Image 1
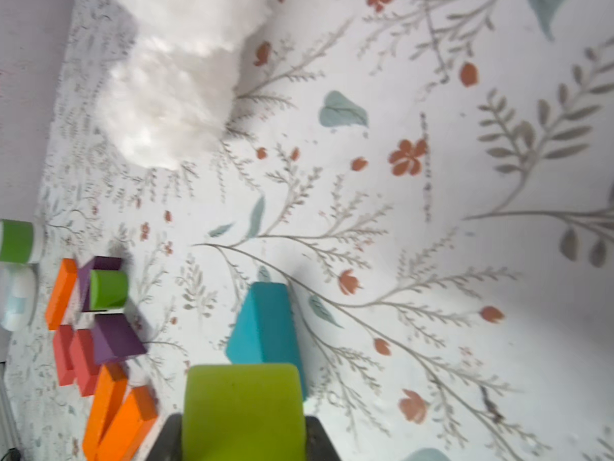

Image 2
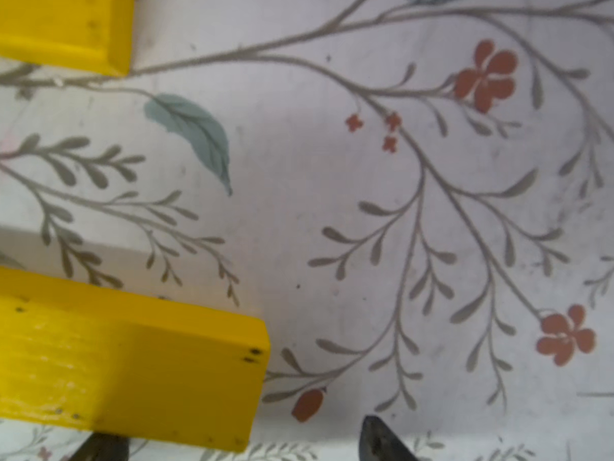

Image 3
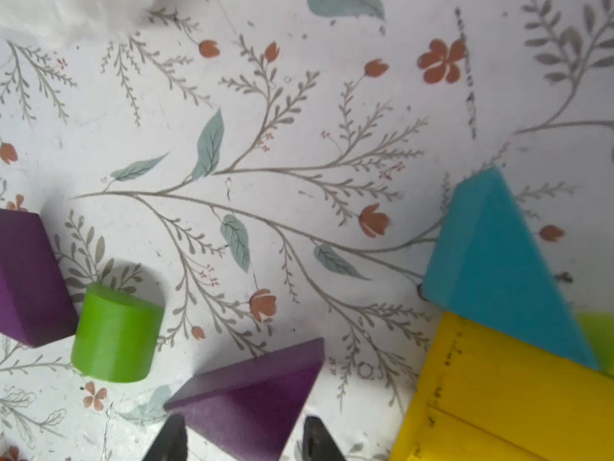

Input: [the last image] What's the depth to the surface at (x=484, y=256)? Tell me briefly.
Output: Close to 4.3 in.
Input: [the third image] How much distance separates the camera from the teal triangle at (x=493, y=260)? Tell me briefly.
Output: The camera is 4.3 in from the teal triangle at (x=493, y=260).
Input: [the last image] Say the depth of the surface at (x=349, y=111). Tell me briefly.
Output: Somewhere near 5.6 in.
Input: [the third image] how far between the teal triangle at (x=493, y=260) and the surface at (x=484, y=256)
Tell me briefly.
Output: About 0.1 in, straight-line.
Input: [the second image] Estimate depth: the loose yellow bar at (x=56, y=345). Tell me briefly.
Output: 2.6 in or so.
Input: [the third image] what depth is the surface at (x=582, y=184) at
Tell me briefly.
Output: The camera is 5.4 in from the surface at (x=582, y=184).
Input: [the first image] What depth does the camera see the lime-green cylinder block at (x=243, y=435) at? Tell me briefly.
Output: 3.1 in.
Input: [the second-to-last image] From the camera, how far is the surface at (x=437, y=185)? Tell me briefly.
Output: Estimated at 3.9 in.
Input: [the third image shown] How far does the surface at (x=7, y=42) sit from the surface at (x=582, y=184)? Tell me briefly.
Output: Approximately 10.0 in.
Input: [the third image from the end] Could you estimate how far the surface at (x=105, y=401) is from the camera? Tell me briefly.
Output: 10.9 in.
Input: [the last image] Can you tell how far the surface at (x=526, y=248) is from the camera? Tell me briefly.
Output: 4.3 in from the camera.
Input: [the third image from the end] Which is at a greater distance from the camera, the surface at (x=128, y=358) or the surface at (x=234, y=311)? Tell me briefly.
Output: The surface at (x=128, y=358) is deeper.
